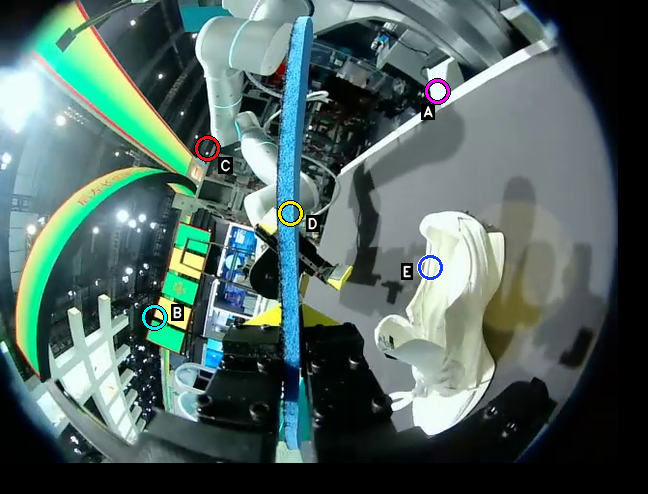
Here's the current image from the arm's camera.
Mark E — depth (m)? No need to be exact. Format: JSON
{"value_m": 0.2}
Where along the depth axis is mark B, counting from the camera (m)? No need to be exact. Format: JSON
{"value_m": 5.5}
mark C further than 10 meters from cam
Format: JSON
{"value": false}
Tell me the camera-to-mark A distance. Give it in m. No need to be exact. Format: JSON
{"value_m": 0.6}
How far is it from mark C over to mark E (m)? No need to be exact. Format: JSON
{"value_m": 7.5}
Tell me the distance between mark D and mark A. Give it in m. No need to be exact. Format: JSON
{"value_m": 1.0}
